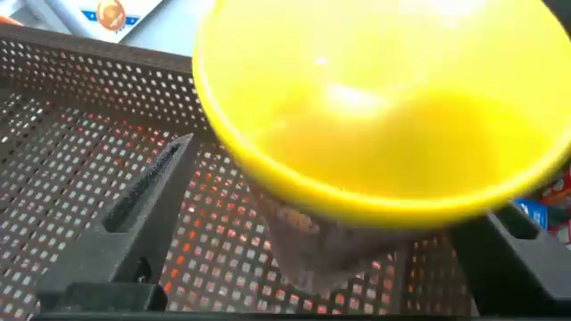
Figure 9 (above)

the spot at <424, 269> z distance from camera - 8 inches.
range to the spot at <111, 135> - 12 inches.
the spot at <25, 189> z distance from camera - 11 inches.
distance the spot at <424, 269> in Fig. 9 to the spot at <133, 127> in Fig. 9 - 12 inches.
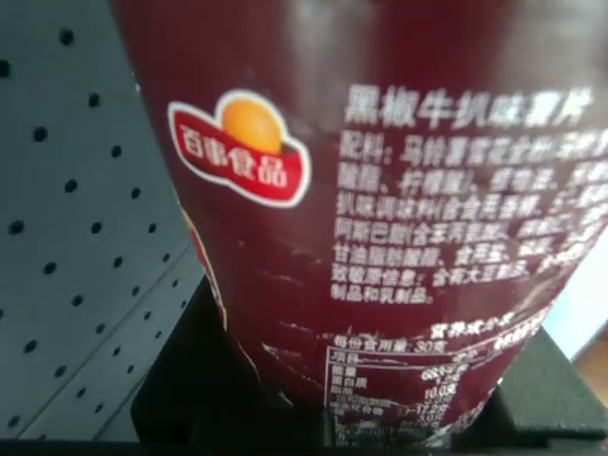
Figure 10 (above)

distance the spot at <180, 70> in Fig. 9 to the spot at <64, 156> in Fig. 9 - 7 inches.
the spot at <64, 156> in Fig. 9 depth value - 12 inches.
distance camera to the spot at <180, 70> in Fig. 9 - 10 inches.
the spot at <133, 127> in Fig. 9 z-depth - 13 inches.
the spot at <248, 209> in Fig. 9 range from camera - 11 inches.
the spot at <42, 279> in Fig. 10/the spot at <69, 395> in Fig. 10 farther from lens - The spot at <69, 395> in Fig. 10.
